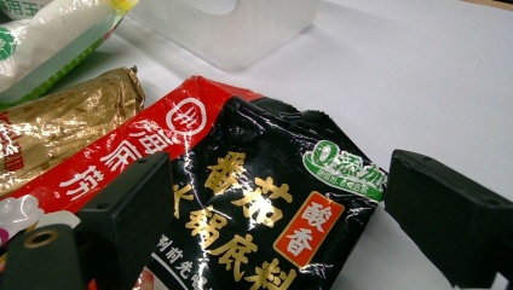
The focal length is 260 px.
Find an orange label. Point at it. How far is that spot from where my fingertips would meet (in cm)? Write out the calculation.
Where the fingertips would meet: pixel (276, 160), depth ≈ 11.2 cm
Orange label: pixel (298, 243), depth ≈ 11.0 cm
Forward = object depth - fingertip depth = 11.0 - 11.2 = -0.2 cm
Right of the fingertips ≈ 0.9 cm
Down from the fingertips ≈ 3.5 cm
Total distance = √(forward² + right² + down²) = √((-0.2)² + 0.9² + 3.5²) = 3.6 cm
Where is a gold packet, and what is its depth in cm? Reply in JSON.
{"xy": [50, 126], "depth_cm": 16.1}
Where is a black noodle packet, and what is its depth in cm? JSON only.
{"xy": [280, 184], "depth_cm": 12.5}
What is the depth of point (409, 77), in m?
0.219
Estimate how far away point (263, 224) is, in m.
0.118
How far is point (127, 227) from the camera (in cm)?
6.4
